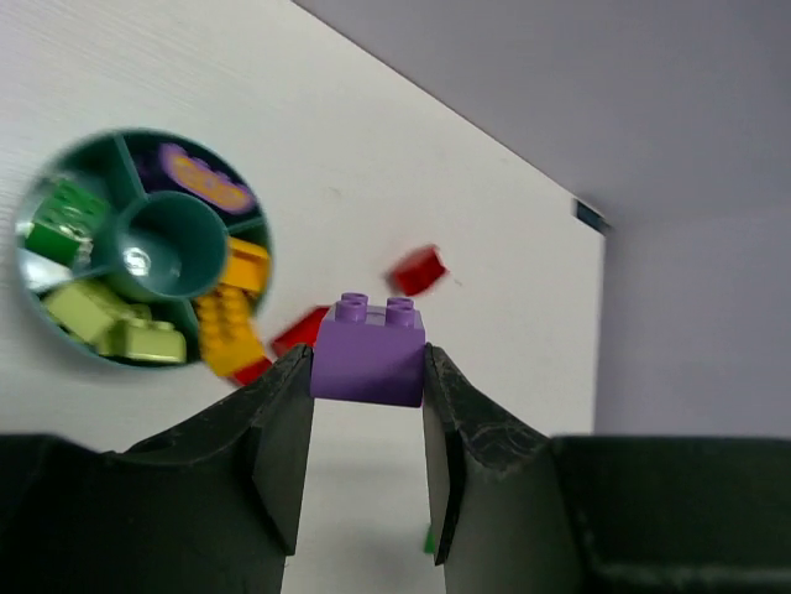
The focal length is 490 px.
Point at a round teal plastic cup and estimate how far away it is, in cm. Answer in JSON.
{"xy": [163, 248], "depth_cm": 32.6}
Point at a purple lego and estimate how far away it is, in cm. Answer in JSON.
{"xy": [368, 347], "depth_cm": 14.2}
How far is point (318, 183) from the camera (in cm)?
48.8
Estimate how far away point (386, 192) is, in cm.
54.6
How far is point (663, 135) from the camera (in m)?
0.62
